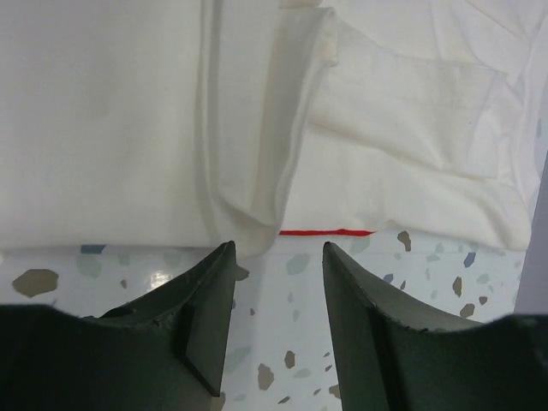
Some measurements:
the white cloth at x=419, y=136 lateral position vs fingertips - Right by 10.4 cm.
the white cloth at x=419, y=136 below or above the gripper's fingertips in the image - Above.
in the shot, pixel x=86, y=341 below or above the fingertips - Below.
